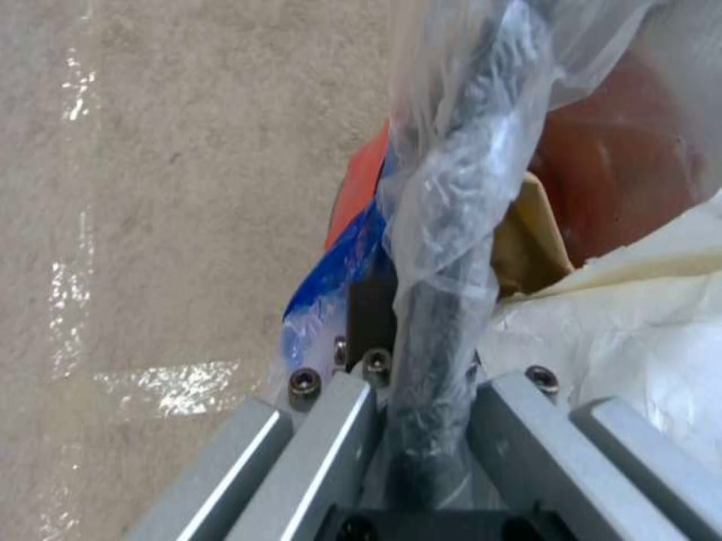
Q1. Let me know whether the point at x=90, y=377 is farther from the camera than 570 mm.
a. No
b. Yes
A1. a

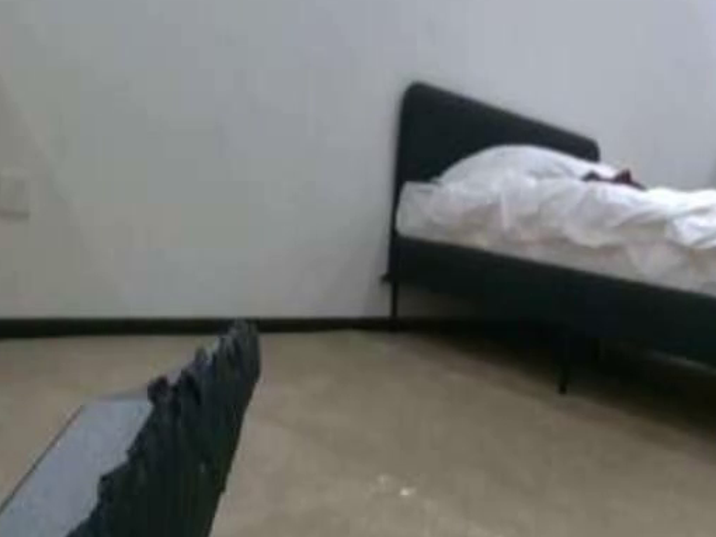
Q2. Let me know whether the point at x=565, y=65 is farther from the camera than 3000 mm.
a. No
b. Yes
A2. b

